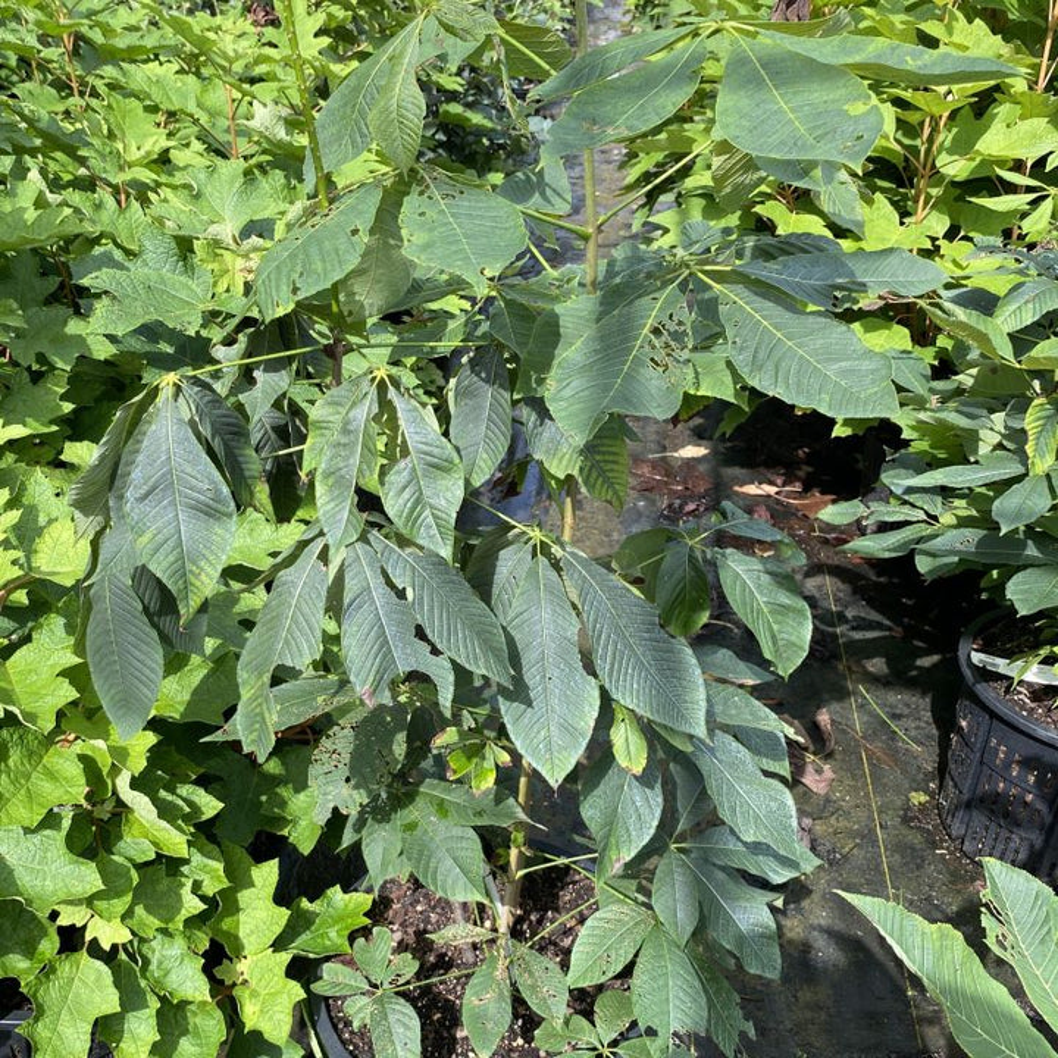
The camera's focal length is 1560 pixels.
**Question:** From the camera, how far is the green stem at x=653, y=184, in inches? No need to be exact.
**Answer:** 41

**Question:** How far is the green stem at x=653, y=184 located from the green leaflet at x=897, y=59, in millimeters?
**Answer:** 232

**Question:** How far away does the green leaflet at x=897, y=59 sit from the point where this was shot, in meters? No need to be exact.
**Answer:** 0.83

